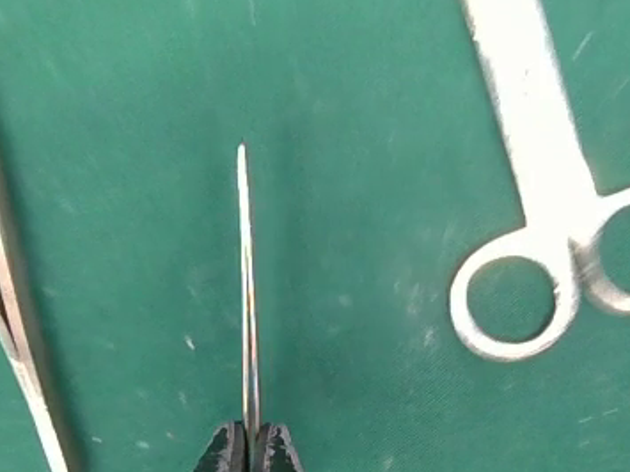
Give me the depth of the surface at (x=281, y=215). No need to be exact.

Approximately 15 centimetres.

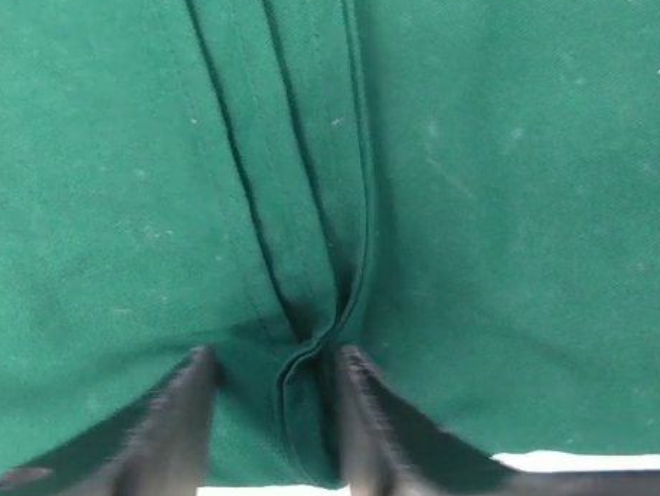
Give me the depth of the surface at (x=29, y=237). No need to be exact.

Approximately 14 centimetres.

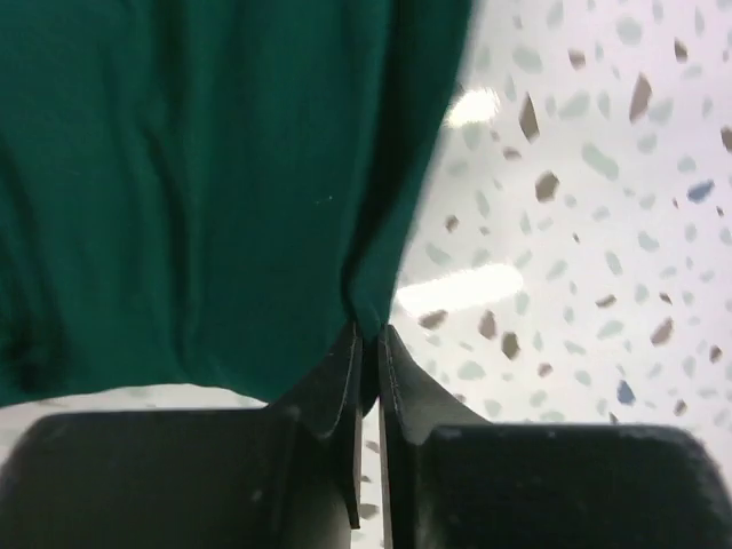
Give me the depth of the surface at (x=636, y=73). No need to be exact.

Approximately 28 centimetres.

